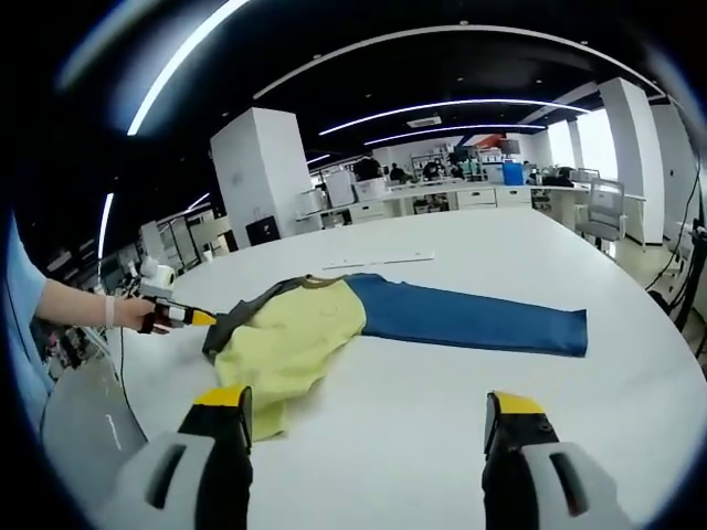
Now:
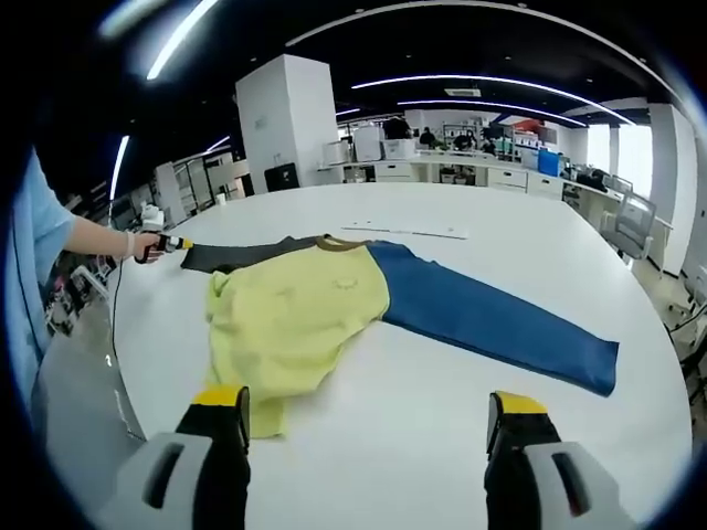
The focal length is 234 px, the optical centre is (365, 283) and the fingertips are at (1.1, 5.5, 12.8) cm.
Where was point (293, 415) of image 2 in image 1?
[291, 416]
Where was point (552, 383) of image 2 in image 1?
[524, 357]
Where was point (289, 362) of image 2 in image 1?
[285, 372]
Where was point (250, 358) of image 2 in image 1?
[250, 373]
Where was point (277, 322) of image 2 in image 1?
[272, 347]
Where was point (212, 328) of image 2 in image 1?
[217, 360]
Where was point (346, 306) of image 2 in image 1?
[329, 327]
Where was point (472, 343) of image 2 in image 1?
[443, 339]
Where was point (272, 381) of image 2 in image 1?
[270, 386]
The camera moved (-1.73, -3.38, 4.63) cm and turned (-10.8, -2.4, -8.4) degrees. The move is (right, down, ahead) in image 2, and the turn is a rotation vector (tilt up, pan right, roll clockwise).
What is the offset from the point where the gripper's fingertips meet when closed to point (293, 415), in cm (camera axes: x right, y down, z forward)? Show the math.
In image 1: (291, 416)
Lens distortion: significant, but it mostly cancels in the depth
With the camera's turn undone = (291, 416) rotated by (10.8, 2.4, 8.4) degrees = (293, 352)
Shift in y = 352 - 415 = -63 px
Pixels from centre = 352 - 283 = 69 px
Depth = (focal length * move down - pixels from centre * move ahead) / shift = (234 * (-3.38) - 69 * 4.63) / (-63) = (-790.92 - 319.47) / (-63) = -1110.39 / (-63) = 17.6 cm
Right of the camera: about -6.3 cm
Down from the camera: about 11.6 cm
From the fingertips = (right, down, depth) - fingertips = (-6.3, 11.6, 17.6) - (1.1, 5.5, 12.8) = (-7.4, 6.1, 4.8) cm
Between the fingers? no
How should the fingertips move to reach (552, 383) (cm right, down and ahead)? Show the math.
In image 1: (524, 357)
Lens distortion: too large to triangulate
Depth: about 15.3 cm
Right of the camera: about 17.8 cm
Down from the camera: about 9.5 cm
From the fingertips = (right, down, depth) - fingertips = (17.8, 9.5, 15.3) - (1.1, 5.5, 12.8) = (16.7, 4.0, 2.5) cm
Between the fingers? no
